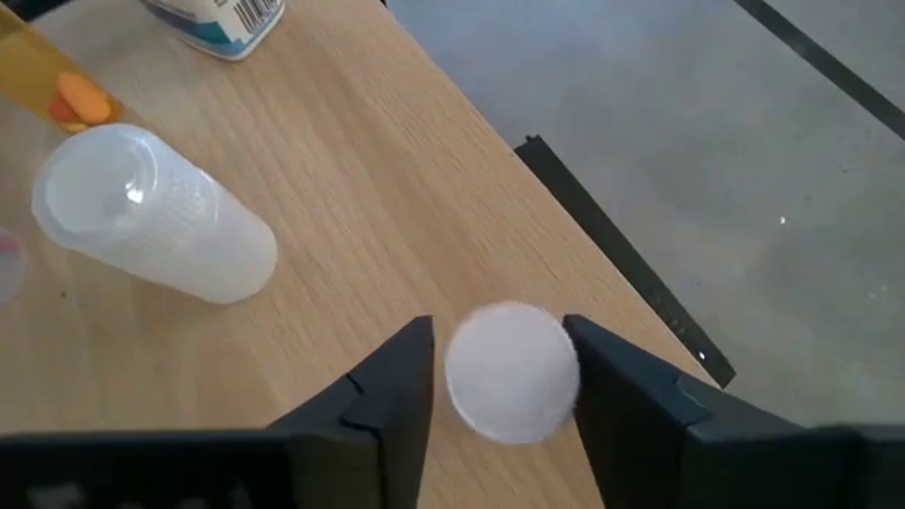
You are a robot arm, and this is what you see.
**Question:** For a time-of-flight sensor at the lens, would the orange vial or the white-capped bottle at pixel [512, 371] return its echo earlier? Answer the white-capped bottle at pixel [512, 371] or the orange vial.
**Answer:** the white-capped bottle

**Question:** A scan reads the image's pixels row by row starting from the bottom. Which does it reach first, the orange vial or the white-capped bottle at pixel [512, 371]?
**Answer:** the white-capped bottle

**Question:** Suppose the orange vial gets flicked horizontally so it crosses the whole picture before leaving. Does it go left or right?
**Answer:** right

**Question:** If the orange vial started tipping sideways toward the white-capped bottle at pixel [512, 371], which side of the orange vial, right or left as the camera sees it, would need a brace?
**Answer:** right

